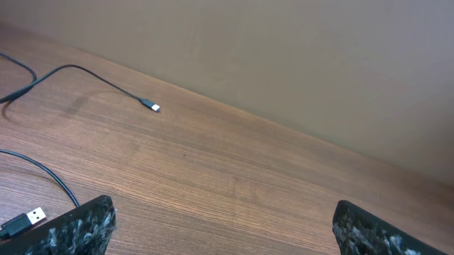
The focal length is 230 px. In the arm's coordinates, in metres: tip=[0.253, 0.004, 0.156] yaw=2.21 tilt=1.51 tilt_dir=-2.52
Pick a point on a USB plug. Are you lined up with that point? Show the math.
USB plug: at (19, 225)
Spot straight below the gripper: below the picture
Gap right in the picture ≈ -0.140 m
Gap up in the picture ≈ 0.069 m
Picture right, in the arm's axes = (cos(yaw), sin(yaw)) = (cos(2.21), sin(2.21)) = (-0.597, 0.803)
Picture up, in the arm's axes = (-sin(yaw), cos(yaw)) = (-0.803, -0.597)
Move = gap right × picture right + gap up × picture up = -0.140 × (-0.597, 0.803) + 0.069 × (-0.803, -0.597) = (0.028, -0.154) m
Goal = tip + move = (0.253, 0.004) + (0.028, -0.154) = (0.281, -0.150) m
Distance to move = √(0.028² + (-0.154)²) = 0.157 m
Lined up (within 0.02 m)? 0.157 ≥ 0.02, so no
